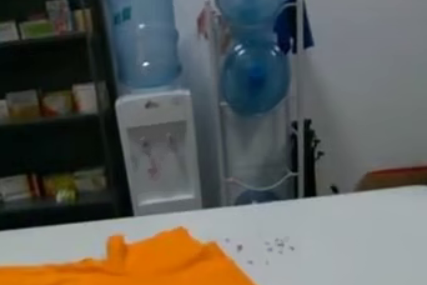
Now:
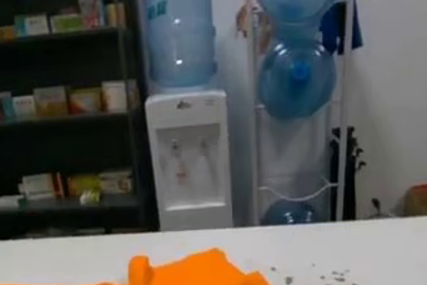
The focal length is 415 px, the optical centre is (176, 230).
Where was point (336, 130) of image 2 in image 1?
[294, 123]
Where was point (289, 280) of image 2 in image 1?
[239, 247]
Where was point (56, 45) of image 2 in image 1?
[26, 51]
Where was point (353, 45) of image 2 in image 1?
[305, 45]
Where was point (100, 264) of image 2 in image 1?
[82, 245]
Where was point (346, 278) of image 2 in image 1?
[285, 243]
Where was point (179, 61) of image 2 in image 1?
[145, 63]
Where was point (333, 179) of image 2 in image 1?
[294, 169]
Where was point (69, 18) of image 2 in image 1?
[38, 24]
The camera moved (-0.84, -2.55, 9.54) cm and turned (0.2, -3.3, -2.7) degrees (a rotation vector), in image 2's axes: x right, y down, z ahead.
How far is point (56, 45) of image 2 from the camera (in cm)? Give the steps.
Match in image 1: (26, 51)
Lens distortion: small
With the camera's turn undone = (26, 51) rotated by (-0.2, 3.3, 2.7) degrees = (61, 50)
Disparity in x = 61 - 56 = 5 px, too small to triangulate
Estimated depth: about 178.9 cm
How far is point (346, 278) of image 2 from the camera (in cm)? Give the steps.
Match in image 1: (285, 243)
Lens distortion: small
With the camera's turn undone = (285, 243) rotated by (-0.2, 3.3, 2.7) degrees = (310, 250)
Disparity in x = 310 - 346 = -36 px
Pixels from centre = 310 - 176 = 134 px
Depth = (focal length * move right - pixels from centre * move ahead) / disparity = (415 * (-0.84) - 134 * 9.54) / (-36) = (-348.6 - 1278.36) / (-36) = -1626.96 / (-36) = 45.2 cm
